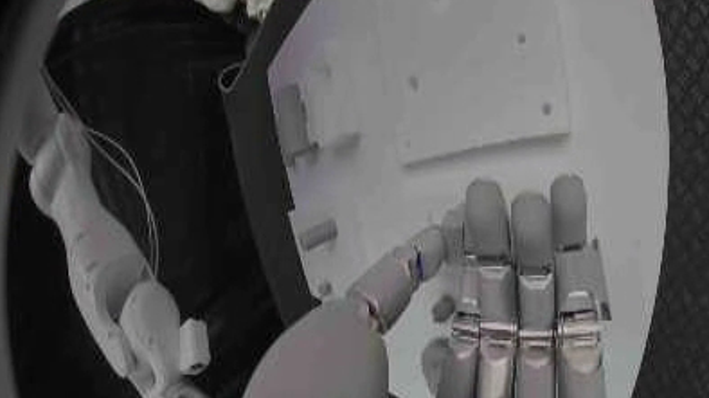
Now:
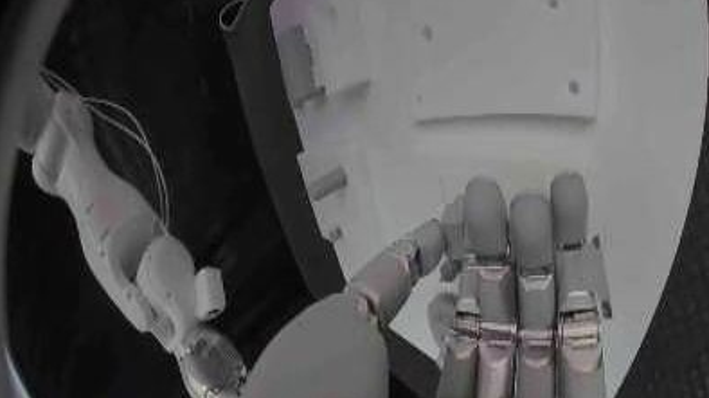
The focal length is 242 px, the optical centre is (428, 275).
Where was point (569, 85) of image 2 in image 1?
[542, 108]
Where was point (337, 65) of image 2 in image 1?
[330, 117]
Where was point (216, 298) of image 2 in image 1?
[201, 352]
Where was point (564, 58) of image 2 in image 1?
[535, 85]
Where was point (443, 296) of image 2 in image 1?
[436, 341]
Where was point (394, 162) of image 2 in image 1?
[384, 210]
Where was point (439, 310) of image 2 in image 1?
[433, 358]
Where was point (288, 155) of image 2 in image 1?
[279, 212]
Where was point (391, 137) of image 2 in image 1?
[380, 185]
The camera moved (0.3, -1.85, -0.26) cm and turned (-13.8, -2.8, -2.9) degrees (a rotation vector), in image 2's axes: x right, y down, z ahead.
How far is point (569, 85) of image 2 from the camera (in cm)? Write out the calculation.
In image 1: (542, 108)
Lens distortion: too large to triangulate
Depth by eye ~ 8.3 cm
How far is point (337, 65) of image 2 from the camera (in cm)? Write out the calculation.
In image 1: (330, 117)
Lens distortion: too large to triangulate
Depth by eye ~ 14.7 cm
